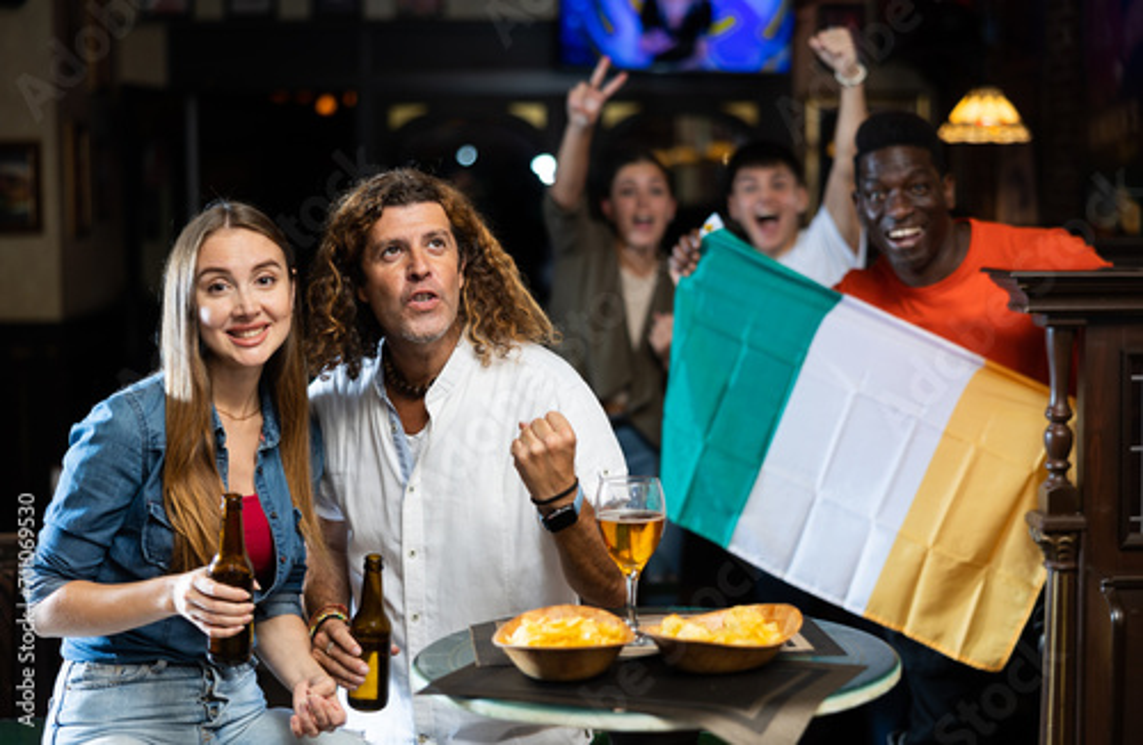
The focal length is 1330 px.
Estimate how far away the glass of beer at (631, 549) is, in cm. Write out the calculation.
Opposite edges: (632, 476), (632, 645)
Physical size ≈ 23.7 cm
Size in the image = 645 − 476 = 169 px
Distance from the camera = focal length × physical size / size in the image = 1330 × 23.7 / 169 = 186.5 cm
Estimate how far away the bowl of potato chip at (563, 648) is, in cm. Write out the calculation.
Opposite edges: (492, 638), (634, 637)
Physical size ≈ 18.5 cm
Size in the image = √((634 − 492)² + (638 − 637)²) = 142 px
Distance from the camera = focal length × physical size / size in the image = 1330 × 18.5 / 142 = 173.3 cm
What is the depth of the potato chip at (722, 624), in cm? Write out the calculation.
Opposite edges: (657, 630), (781, 630)
Physical size ≈ 16.5 cm
Size in the image = 781 − 657 = 124 px
Distance from the camera = focal length × physical size / size in the image = 1330 × 16.5 / 124 = 177.0 cm
